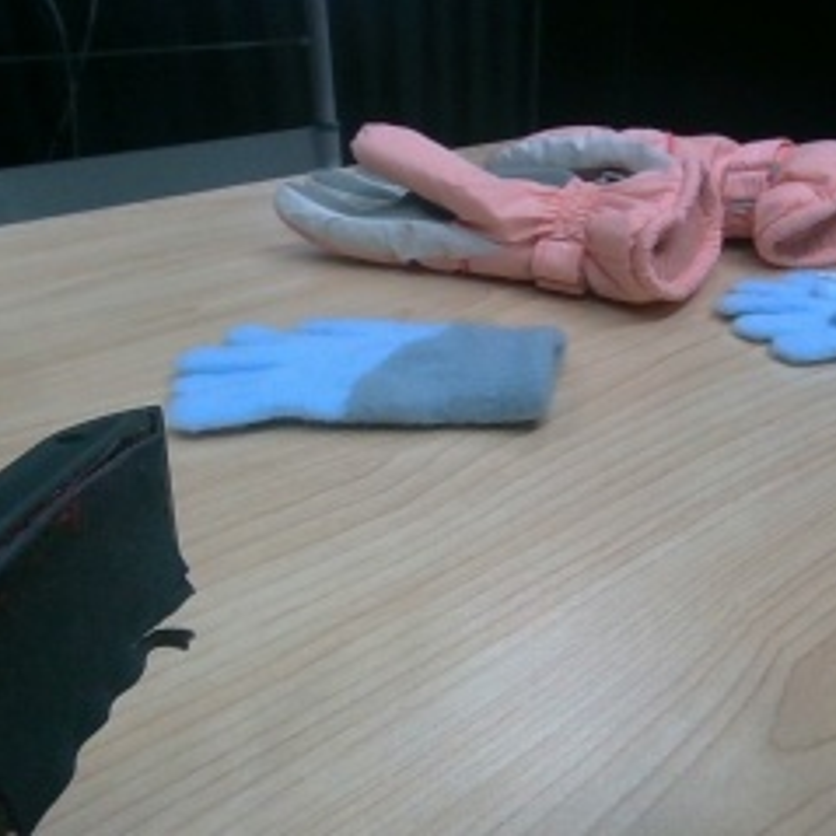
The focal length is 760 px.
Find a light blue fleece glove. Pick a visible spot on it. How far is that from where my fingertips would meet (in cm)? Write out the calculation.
Where the fingertips would meet: pixel (522, 467), depth ≈ 11.4 cm
Light blue fleece glove: pixel (330, 372), depth ≈ 26.8 cm
Forward = object depth - fingertip depth = 26.8 - 11.4 = 15.4 cm
Right of the fingertips ≈ -5.5 cm
Down from the fingertips ≈ -2.3 cm
Straight-line distance = √(forward² + right² + down²) = √(15.4² + (-5.5)² + (-2.3)²) = 16.5 cm
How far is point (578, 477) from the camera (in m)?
0.23
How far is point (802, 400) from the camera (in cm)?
26.3
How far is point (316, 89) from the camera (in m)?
1.68
